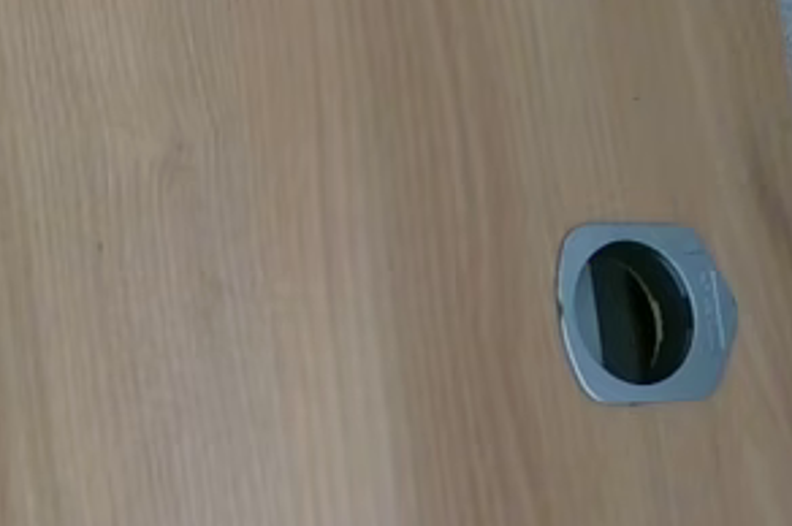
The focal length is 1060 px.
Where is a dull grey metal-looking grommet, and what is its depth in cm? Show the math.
Position in the image: (646, 305)
Opposite edges: (648, 223), (648, 402)
Span in pixels = 402 - 223 = 179 px
Physical span ≈ 7.1 cm
Distance from the camera = focal length · physical span / span in pixels = 1060 · 7.1 / 179 = 42.0 cm
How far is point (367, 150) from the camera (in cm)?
36.9
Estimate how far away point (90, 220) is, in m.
0.33
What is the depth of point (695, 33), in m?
0.43
